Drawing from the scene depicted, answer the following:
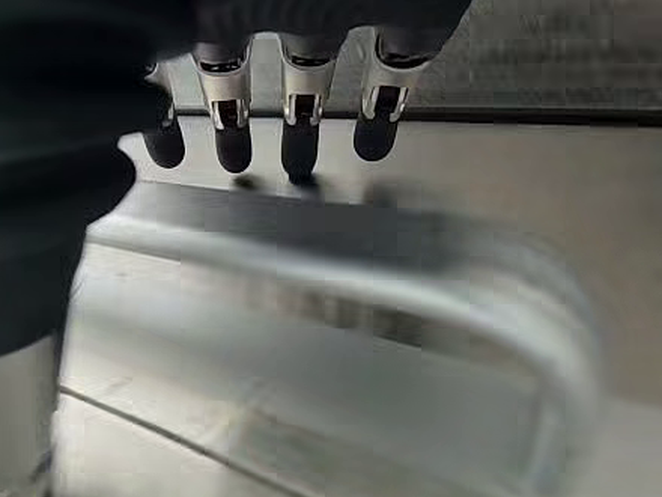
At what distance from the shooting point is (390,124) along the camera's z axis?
0.17 m

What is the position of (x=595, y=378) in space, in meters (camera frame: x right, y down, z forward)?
(0.053, 0.026, 0.108)

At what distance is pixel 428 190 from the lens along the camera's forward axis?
0.20 metres

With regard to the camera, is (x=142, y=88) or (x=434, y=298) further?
(x=434, y=298)

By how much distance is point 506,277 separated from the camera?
0.255ft

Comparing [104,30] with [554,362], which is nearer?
[104,30]

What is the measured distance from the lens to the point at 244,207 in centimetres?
9.3

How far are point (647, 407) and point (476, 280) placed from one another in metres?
0.08

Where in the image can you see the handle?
(399,261)

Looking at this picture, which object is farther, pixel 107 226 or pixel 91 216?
pixel 107 226

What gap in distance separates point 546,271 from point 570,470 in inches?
2.29

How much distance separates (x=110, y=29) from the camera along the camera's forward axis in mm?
42

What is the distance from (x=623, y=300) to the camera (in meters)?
0.15

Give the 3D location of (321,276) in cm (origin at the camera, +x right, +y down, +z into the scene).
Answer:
(-0.2, 0.5, 8.0)

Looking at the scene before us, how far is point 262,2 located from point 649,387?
0.421 ft

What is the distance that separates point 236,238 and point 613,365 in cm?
10.6

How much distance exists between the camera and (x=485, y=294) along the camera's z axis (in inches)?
2.97

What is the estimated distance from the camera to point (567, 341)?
0.09 m
